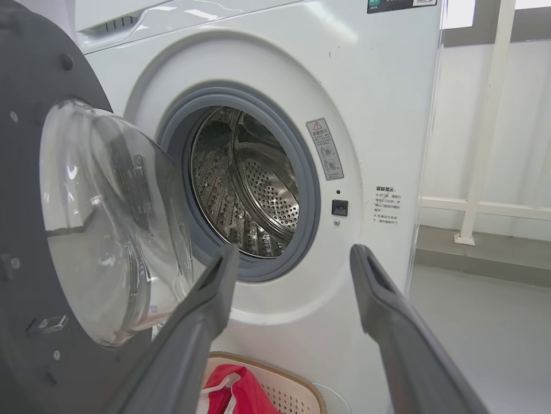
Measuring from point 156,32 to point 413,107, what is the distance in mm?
377

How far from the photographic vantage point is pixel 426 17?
0.261 meters

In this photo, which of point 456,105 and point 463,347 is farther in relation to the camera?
point 456,105

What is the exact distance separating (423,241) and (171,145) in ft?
3.301

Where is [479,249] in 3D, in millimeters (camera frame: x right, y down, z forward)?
(841, 175, 1134)

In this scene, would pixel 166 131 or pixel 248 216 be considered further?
pixel 248 216

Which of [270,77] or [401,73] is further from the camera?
[270,77]

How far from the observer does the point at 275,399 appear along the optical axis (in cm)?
51.4

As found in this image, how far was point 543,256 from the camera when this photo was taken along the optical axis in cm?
103.8

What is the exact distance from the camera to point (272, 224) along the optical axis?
78.9 cm

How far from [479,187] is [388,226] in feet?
2.853

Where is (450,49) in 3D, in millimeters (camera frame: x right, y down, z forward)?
(595, -537, 925)

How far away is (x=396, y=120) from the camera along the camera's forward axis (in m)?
0.301

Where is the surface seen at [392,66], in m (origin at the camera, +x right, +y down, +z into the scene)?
(0.121, -0.146, 0.287)

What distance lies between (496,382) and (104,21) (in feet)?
3.489

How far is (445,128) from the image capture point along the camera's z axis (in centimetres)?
102.8

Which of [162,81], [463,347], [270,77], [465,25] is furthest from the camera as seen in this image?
[465,25]

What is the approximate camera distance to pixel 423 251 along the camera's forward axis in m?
1.061

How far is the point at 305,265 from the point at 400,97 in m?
0.270

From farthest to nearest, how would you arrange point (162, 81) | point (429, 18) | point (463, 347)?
point (463, 347), point (162, 81), point (429, 18)

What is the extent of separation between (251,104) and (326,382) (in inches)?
18.14

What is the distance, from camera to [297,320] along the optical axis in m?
0.459

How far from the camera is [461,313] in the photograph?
85.5cm
